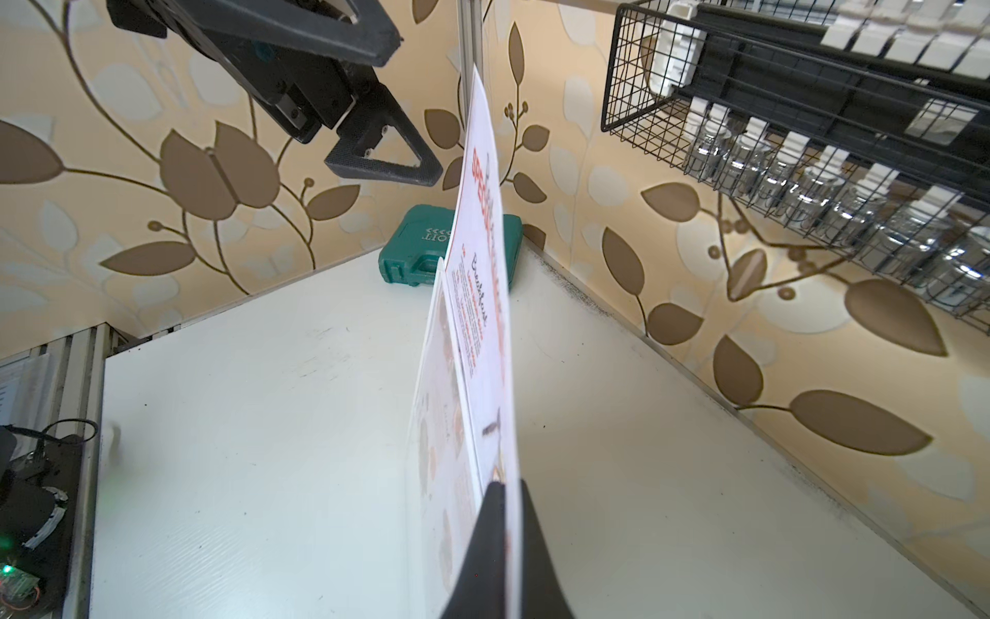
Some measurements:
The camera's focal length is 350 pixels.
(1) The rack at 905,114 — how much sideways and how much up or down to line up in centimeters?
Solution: right 19.9 and up 8.9
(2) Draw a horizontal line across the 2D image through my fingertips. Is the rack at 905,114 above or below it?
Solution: above
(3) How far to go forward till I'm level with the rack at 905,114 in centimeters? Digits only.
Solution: 13.2
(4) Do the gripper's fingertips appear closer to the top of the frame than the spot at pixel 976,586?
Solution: yes
